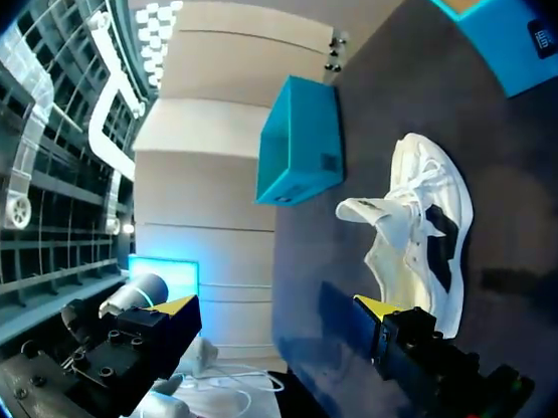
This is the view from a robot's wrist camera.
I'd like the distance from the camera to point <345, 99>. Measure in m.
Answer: Approx. 0.489 m.
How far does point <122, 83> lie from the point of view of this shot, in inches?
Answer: Approx. 148.6 in.
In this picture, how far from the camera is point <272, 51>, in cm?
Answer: Approx. 181.0 cm.
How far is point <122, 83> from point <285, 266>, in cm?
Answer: Approx. 631.4 cm.
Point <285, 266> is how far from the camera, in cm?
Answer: Approx. 84.5 cm.
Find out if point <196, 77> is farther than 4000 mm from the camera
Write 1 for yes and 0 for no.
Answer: 0
